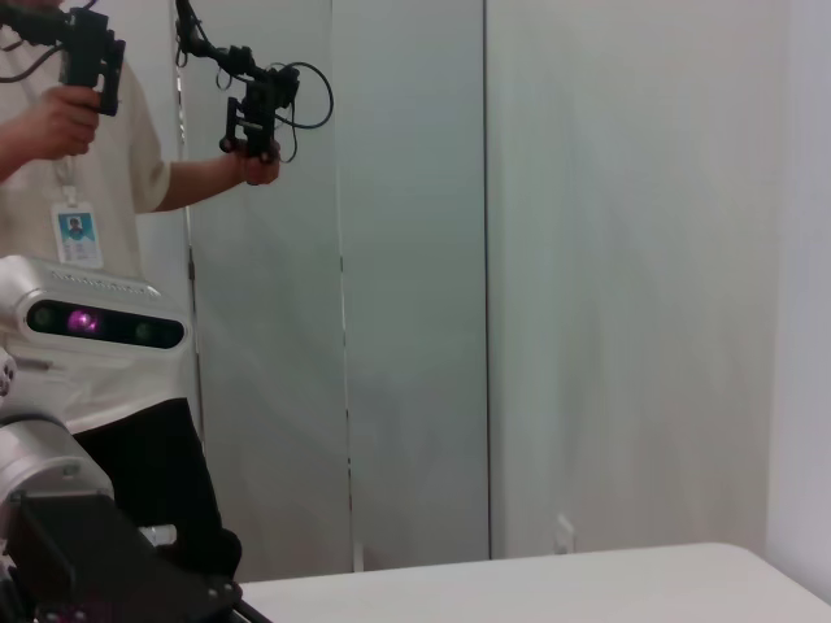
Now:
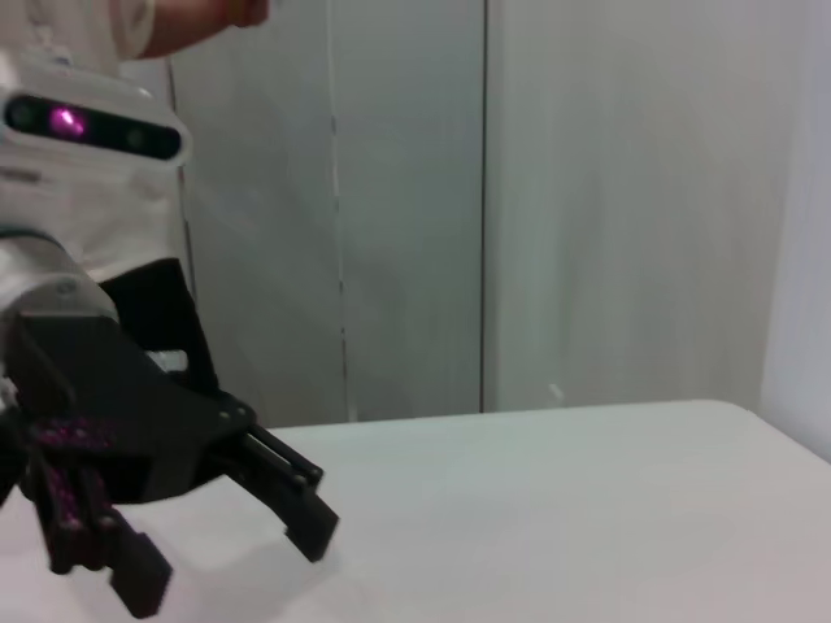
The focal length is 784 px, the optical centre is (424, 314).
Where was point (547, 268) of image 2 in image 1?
[550, 396]
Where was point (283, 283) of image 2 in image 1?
[289, 413]
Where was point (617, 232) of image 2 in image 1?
[616, 363]
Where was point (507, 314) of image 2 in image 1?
[512, 442]
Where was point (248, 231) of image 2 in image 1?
[255, 362]
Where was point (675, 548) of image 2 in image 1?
out of view
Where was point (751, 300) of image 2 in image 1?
[751, 434]
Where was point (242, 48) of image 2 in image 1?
[253, 191]
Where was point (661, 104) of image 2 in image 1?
[651, 242]
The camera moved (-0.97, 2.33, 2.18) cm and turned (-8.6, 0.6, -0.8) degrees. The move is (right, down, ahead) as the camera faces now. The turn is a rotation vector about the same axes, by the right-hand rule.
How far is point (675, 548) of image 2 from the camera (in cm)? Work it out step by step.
Same point in image 1: out of view, so can't triangulate
Depth by eye ≈ 52.9 cm
